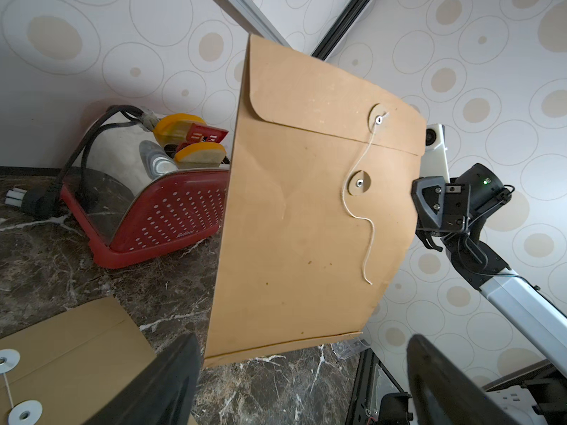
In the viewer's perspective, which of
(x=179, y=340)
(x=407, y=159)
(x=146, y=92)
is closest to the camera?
(x=179, y=340)

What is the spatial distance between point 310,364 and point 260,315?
0.418m

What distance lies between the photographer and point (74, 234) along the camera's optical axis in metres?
0.417

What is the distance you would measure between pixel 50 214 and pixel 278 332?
408 millimetres

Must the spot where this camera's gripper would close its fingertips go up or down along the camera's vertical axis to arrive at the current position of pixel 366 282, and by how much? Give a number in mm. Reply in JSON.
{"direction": "down", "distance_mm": 26}

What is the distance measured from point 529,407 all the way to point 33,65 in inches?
34.77

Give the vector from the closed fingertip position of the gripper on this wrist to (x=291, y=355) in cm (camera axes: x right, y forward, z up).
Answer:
(1.4, 44.5, -25.2)

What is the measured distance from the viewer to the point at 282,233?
20.9cm

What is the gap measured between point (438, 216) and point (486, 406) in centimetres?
28.2

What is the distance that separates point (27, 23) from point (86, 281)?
33.7 cm

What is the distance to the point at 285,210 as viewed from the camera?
0.663ft

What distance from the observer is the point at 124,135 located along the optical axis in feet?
1.238

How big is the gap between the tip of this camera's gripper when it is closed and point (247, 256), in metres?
0.115

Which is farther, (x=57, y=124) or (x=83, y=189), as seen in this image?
(x=57, y=124)

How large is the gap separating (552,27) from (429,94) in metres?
0.270

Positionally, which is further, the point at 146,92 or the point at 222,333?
the point at 146,92

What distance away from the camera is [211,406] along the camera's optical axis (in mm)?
376

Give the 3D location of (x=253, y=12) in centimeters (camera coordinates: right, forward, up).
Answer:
(-5.9, 48.9, 38.0)

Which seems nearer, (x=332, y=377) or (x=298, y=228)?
(x=298, y=228)

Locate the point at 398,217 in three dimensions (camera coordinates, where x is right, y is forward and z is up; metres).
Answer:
(0.134, 0.265, -0.006)

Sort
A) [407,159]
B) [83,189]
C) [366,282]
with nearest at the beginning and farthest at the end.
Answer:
1. [407,159]
2. [366,282]
3. [83,189]

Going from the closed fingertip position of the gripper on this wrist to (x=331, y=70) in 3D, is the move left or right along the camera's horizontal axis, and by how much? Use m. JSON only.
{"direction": "right", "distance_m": 0.031}

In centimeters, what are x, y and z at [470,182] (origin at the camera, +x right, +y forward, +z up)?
(29.1, 35.0, 4.4)

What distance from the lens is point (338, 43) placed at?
728 millimetres

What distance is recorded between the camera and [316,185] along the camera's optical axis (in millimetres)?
207

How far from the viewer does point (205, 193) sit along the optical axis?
0.442 m

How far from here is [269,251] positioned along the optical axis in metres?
0.210
